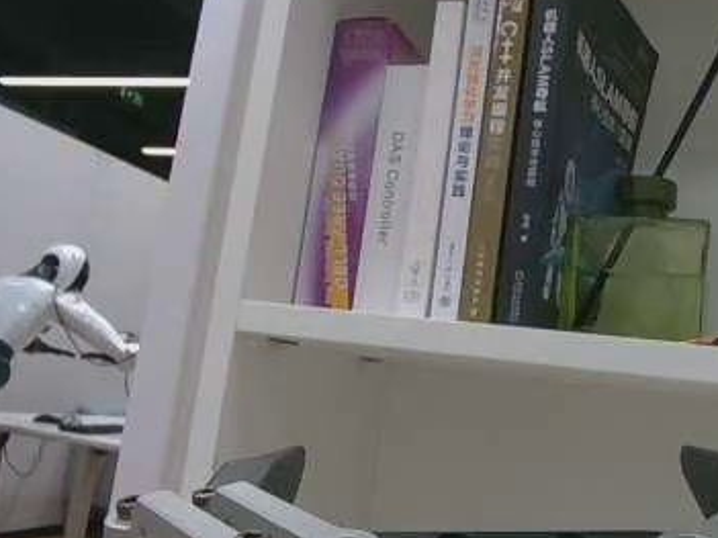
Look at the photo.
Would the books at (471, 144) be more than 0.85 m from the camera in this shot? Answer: no
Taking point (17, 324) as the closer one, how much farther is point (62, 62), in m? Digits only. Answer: 4.2
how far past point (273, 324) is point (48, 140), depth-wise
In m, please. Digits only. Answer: 3.8
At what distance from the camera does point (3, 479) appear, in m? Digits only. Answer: 3.9
